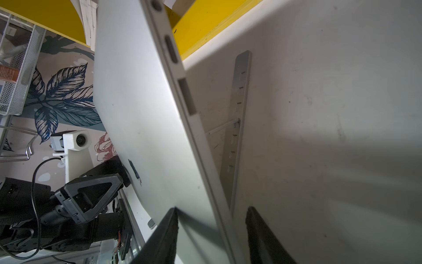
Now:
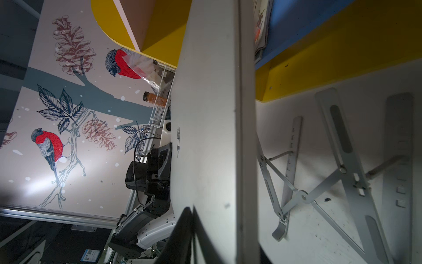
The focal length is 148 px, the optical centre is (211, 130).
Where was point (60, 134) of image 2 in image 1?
out of view
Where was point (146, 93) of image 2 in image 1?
out of view
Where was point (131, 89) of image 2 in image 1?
out of view
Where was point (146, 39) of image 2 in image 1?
out of view
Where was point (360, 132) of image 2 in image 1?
[218, 90]
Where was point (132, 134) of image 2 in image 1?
out of view
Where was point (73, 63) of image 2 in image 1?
out of view
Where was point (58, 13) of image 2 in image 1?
out of view
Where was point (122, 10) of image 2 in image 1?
out of view
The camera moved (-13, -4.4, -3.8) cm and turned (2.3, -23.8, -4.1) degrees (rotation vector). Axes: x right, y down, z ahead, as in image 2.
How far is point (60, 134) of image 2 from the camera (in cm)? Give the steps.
Same point in image 1: out of view, so can't triangulate
Depth ~ 68.8 cm
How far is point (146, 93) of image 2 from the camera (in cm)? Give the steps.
Same point in image 1: out of view, so can't triangulate
Depth ~ 67.6 cm
